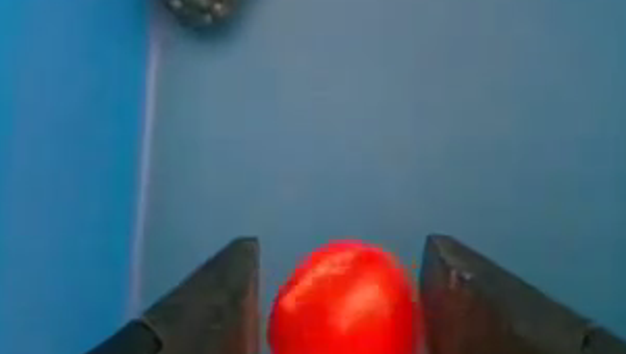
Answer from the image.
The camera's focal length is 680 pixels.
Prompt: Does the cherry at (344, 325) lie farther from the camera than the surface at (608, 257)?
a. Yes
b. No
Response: b

